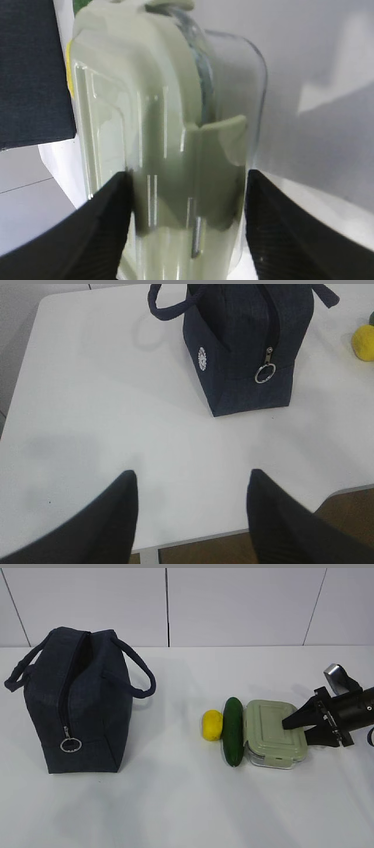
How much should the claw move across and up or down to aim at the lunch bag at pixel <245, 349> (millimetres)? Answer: right 69 millimetres; up 21 millimetres
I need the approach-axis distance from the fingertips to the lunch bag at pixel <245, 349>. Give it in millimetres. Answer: around 261 millimetres
